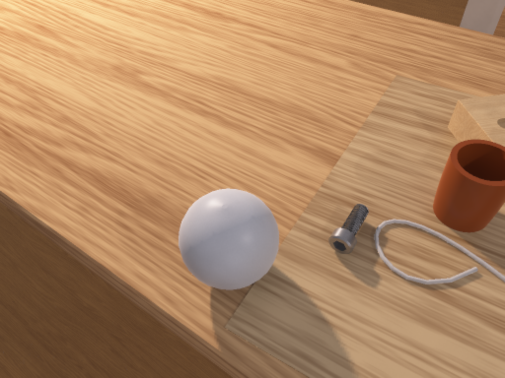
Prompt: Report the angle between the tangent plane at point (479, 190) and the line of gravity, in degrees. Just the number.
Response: 0

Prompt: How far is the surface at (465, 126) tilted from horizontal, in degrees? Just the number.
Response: 90

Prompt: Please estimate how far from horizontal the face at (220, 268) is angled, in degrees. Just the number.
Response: 68

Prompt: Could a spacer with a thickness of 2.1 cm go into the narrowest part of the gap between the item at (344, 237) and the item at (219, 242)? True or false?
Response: true

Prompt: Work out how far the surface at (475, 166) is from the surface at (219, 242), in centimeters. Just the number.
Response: 20.7

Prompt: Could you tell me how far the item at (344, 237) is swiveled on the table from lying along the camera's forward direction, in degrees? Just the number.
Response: 35

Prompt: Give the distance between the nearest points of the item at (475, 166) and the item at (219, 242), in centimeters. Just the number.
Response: 12.7

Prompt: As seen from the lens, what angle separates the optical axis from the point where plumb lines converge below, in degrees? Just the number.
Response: 43

